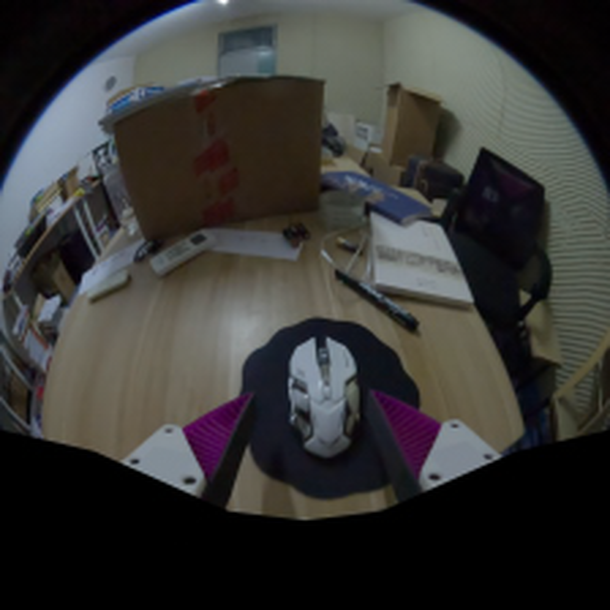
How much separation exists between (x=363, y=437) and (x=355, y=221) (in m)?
0.389

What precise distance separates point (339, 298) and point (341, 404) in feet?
0.569

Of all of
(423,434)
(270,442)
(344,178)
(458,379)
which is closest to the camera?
(423,434)

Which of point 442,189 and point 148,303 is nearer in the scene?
point 148,303

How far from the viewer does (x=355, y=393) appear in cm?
21.2

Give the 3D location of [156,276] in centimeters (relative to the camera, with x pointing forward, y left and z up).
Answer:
(37.4, 27.3, 5.1)

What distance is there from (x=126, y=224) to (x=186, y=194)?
0.863ft

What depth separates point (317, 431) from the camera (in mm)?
185

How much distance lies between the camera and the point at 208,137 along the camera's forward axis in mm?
325

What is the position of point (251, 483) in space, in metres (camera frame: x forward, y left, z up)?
(0.179, 0.052, -0.175)

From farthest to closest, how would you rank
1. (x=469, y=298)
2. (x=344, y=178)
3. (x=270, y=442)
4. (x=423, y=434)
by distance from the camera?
(x=344, y=178)
(x=469, y=298)
(x=270, y=442)
(x=423, y=434)

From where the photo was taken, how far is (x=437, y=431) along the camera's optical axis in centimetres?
8.7

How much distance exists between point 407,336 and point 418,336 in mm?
17

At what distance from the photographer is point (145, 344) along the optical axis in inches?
11.00

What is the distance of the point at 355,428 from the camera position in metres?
0.212

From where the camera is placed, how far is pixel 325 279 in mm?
365

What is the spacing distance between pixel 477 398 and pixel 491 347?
0.099 metres

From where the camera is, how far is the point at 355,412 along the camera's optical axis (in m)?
0.207

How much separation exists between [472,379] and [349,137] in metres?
3.492

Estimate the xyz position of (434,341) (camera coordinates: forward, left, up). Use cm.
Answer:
(28.7, -17.5, -5.1)

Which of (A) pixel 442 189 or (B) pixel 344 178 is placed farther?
(A) pixel 442 189

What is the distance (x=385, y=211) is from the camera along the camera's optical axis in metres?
0.468

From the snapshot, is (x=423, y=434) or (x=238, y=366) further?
(x=238, y=366)
